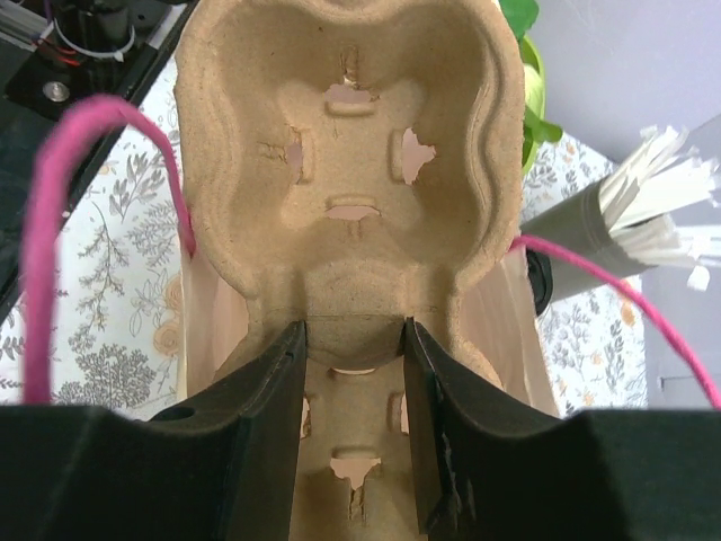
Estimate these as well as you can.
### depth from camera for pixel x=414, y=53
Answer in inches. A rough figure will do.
6 inches.

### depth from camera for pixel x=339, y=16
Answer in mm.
131 millimetres.

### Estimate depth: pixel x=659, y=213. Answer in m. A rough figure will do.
0.46 metres.

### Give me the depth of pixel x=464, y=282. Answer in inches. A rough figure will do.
6 inches.

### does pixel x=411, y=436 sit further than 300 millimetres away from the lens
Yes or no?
No.

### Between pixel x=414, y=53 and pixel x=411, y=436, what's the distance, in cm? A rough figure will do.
12 centimetres.

